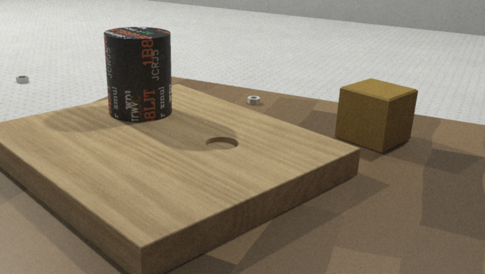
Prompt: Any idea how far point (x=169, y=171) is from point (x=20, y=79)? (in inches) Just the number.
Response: 10.8

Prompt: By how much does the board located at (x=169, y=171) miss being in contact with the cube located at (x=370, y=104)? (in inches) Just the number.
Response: 1.6

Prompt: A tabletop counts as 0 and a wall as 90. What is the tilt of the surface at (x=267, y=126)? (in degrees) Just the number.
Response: 0

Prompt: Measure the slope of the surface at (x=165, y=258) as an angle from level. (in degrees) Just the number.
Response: 90

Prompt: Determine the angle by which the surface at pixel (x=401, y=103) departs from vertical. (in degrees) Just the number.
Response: 0

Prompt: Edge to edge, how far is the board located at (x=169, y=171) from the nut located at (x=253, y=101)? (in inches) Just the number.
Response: 1.8

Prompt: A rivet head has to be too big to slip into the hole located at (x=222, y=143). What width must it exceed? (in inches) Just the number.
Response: 0.8

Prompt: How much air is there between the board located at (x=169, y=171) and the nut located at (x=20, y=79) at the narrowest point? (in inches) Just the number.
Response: 5.5

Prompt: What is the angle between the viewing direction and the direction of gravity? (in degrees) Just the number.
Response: 68

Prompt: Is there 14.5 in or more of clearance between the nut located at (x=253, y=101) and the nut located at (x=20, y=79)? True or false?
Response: false

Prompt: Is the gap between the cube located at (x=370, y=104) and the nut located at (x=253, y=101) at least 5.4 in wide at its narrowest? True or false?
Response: false

